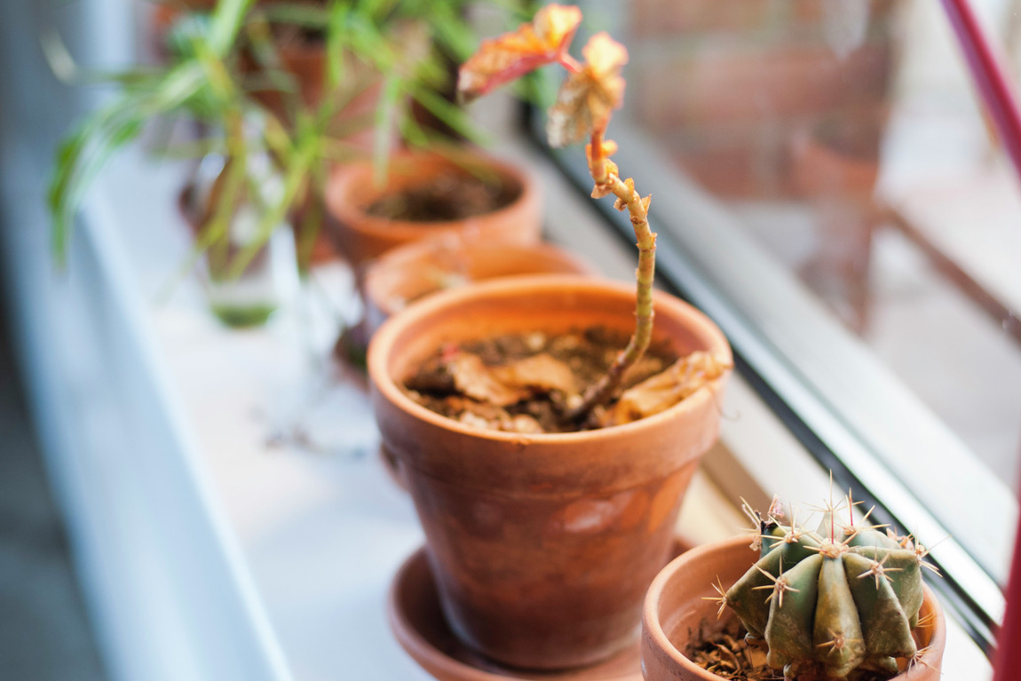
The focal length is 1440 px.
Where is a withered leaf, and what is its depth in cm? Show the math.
Location: (665, 388)
Endpoints: (603, 423), (718, 360)
Size in pixels = √((718 - 603)² + (423 - 360)²) = 131 px
Real size ≈ 4.7 cm
Distance = focal length · real size / size in pixels = 1440 · 4.7 / 131 = 51.7 cm
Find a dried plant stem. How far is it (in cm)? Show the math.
Location: (641, 273)
Endpoints: (603, 130), (605, 402)
Size in pixels = √((605 - 603)² + (402 - 130)²) = 272 px
Real size ≈ 8.7 cm
Distance = focal length · real size / size in pixels = 1440 · 8.7 / 272 = 46.1 cm
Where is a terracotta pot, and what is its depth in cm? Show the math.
Location: (543, 493)
Endpoints: (518, 279), (565, 665)
Size in pixels = √((565 - 518)² + (665 - 279)²) = 389 px
Real size ≈ 13.7 cm
Distance = focal length · real size / size in pixels = 1440 · 13.7 / 389 = 50.7 cm
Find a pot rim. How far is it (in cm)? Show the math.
Location: (524, 290)
Endpoints: (371, 352), (732, 358)
Size in pixels = √((732 - 371)² + (358 - 352)²) = 361 px
Real size ≈ 13.6 cm
Distance = focal length · real size / size in pixels = 1440 · 13.6 / 361 = 54.2 cm
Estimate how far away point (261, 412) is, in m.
0.72
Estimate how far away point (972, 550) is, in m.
0.53
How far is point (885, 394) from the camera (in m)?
0.63
